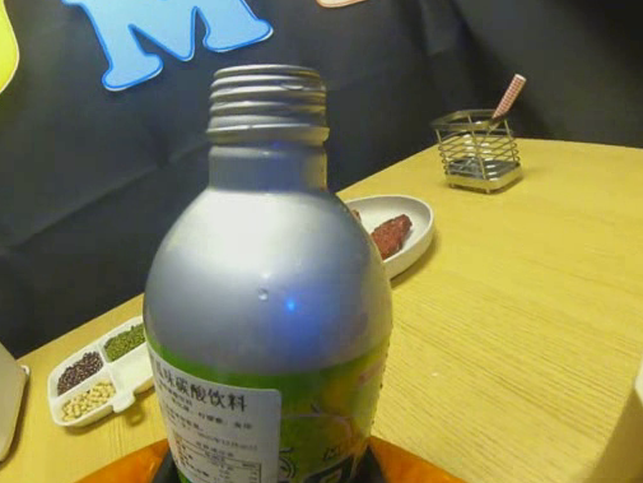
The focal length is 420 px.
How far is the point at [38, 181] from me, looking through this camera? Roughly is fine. The depth is 20 inches.
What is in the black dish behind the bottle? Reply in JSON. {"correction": "the dish is white, not black", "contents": "reddish-brown food-like item"}
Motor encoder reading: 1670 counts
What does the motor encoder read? The motor encoder reads 1670 counts.
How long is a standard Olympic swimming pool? 50 metres
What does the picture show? A silver and green drink bottle stands close to the camera on a light wooden table, with a white dish of reddish-brown food, a divided tray of beans and a wire basket behind it.
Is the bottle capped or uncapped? The bottle is uncapped, with its threaded neck showing.
